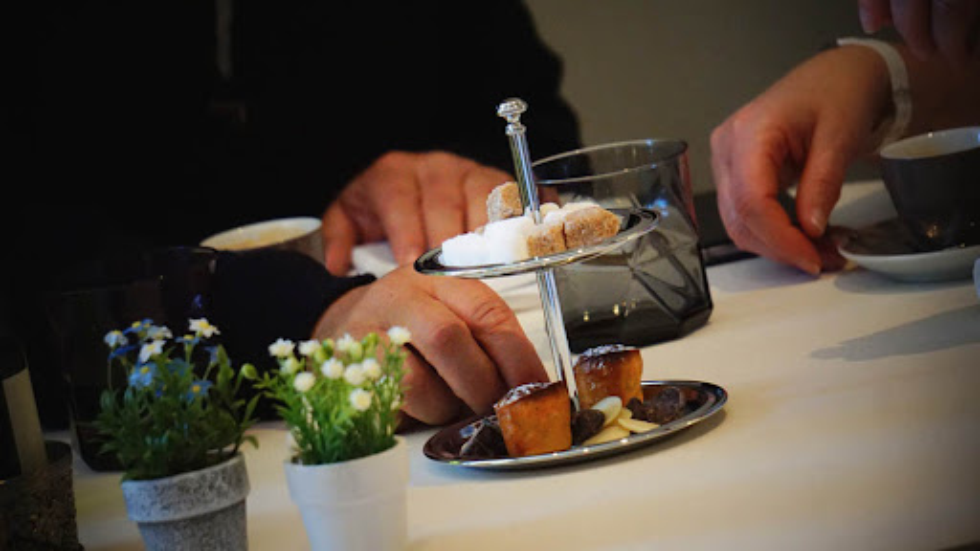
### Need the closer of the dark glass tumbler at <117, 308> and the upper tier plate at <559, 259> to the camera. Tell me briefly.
the upper tier plate

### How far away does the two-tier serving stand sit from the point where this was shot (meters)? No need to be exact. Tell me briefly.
0.88 meters or so.

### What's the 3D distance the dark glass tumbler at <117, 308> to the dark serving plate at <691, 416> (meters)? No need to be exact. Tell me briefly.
About 0.32 meters apart.

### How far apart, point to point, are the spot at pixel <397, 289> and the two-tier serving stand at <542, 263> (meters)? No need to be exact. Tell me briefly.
Around 0.17 meters.

